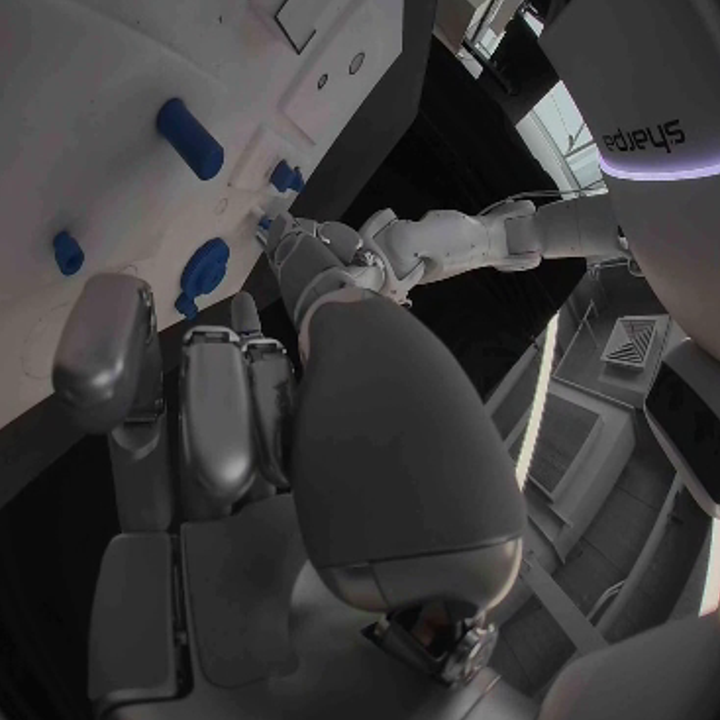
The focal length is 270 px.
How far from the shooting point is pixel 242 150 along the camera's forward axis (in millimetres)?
169

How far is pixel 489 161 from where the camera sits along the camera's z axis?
3.800 feet

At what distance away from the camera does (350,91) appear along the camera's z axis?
0.229 meters

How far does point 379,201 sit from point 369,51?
3.391ft

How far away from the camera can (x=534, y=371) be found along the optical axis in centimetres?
231.7

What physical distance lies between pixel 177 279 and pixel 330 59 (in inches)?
8.48

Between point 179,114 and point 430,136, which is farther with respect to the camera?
point 430,136

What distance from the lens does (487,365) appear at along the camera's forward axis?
1.416 metres

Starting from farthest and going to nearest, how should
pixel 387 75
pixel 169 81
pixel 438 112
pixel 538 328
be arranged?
pixel 538 328, pixel 438 112, pixel 387 75, pixel 169 81

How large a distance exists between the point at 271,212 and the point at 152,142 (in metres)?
0.222

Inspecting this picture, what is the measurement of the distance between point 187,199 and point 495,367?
156.1cm

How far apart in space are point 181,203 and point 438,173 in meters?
1.335

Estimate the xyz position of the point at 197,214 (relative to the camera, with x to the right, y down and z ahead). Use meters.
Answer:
(-0.131, -0.095, 0.173)

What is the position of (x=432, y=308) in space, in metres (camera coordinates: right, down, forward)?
(0.368, -0.200, 1.303)

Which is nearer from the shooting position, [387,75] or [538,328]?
[387,75]

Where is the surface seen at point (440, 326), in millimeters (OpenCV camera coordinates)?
(418, -133, 1340)

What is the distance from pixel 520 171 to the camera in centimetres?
115.5

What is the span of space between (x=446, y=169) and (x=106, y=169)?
4.673ft

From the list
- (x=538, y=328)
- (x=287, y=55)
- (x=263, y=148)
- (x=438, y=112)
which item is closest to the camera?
(x=287, y=55)

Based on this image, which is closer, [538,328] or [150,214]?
[150,214]

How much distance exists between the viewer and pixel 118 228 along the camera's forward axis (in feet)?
0.320

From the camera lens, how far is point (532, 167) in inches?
44.98

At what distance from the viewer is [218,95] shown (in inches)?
3.96
